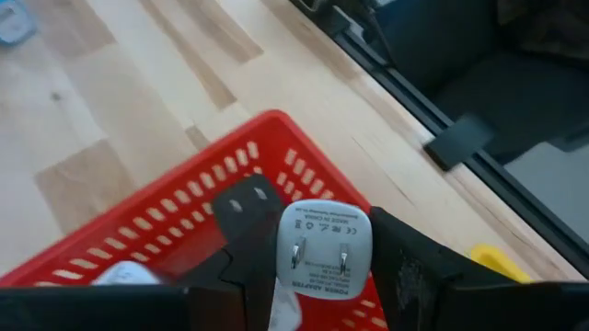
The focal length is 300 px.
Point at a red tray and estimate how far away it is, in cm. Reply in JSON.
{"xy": [158, 231], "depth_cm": 14.8}
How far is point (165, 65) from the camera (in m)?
0.224
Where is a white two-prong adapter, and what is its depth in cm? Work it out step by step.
Location: (324, 243)
Edges: (318, 297), (330, 200)
Size in the image = sqrt((330 - 318)**2 + (297 - 200)**2) = 98 px
Physical size ~ 3.0 cm
Depth = focal length * physical size / size in the image = 300 * 3.0 / 98 = 9.2 cm
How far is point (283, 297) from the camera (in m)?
0.132
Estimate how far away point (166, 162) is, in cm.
19.3
